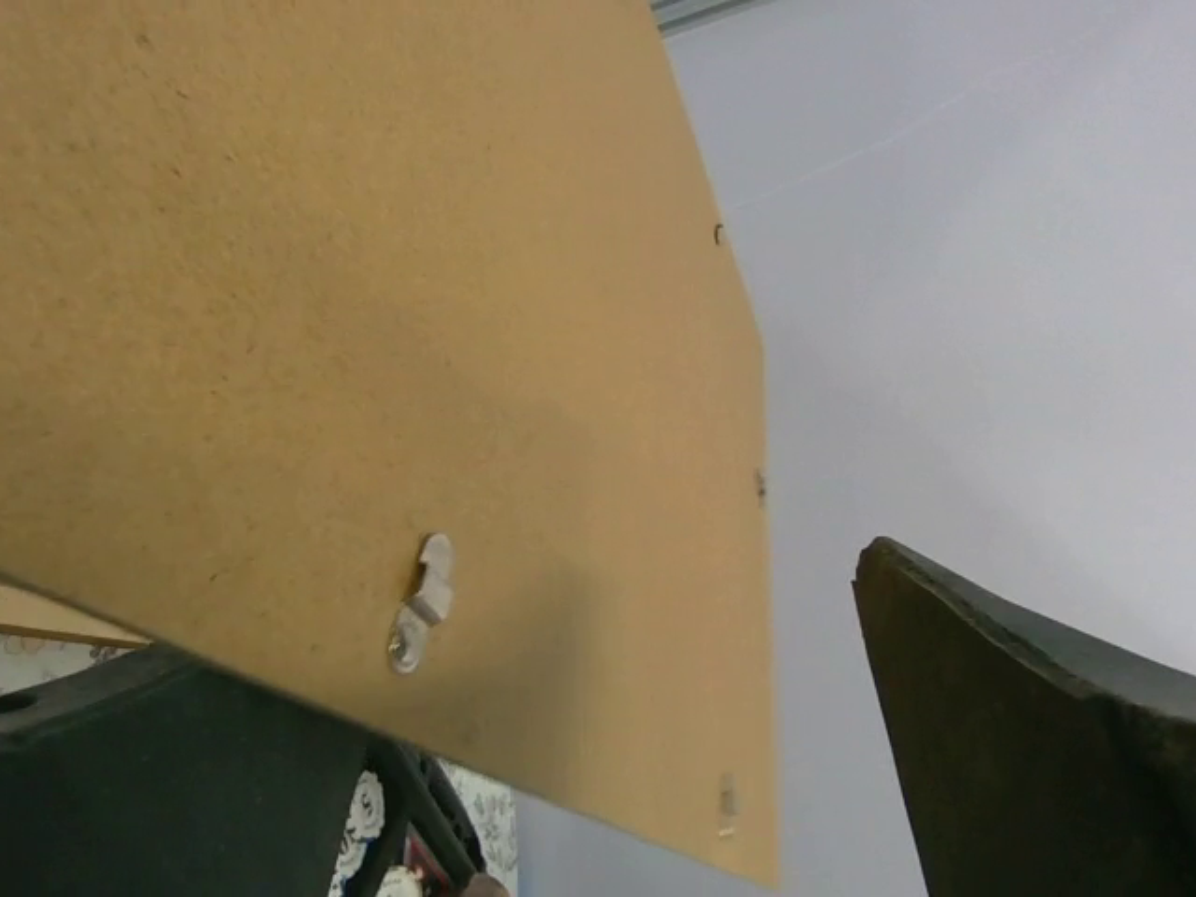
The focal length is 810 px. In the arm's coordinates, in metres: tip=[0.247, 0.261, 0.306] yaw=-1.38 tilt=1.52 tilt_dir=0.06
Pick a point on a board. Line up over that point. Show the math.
Board: pixel (292, 307)
Spot straight below the gripper: (522, 573)
Error right in the picture ≈ -0.070 m
Error up in the picture ≈ 0.008 m
Picture right, in the arm's axes = (cos(yaw), sin(yaw)) = (cos(-1.38), sin(-1.38)) = (0.190, -0.982)
Picture up, in the arm's axes = (-sin(yaw), cos(yaw)) = (0.982, 0.190)
Move = error right · picture right + error up · picture up = -0.070 · (0.190, -0.982) + 0.008 · (0.982, 0.190) = (-0.005, 0.070) m
Goal = tip + move = (0.247, 0.261) + (-0.005, 0.070) = (0.242, 0.331) m
Distance to move = √((-0.005)² + 0.070²) = 0.070 m
Lined up already (within 0.02 m)? 0.070 ≥ 0.02, so no
